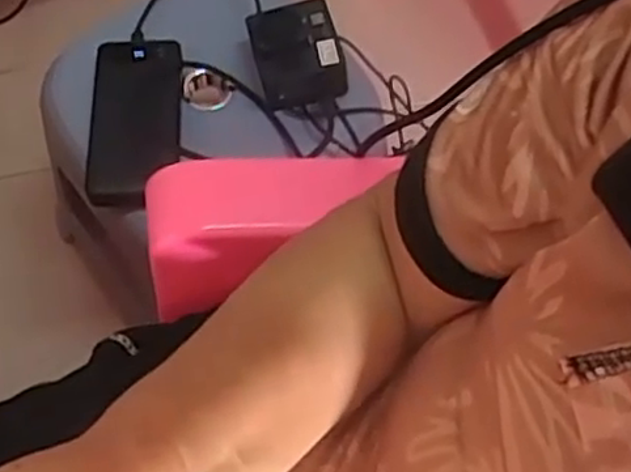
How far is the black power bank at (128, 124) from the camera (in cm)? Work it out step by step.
Opposite edges: (137, 41), (133, 208)
Actual span ≈ 14.4 cm
Span in pixels = sqrt((137 - 133)^2 + (208 - 41)^2) = 167 px
Focal length ≈ 850 px
Distance from the camera = focal length * actual span / span in pixels = 850 * 14.4 / 167 = 73.3 cm
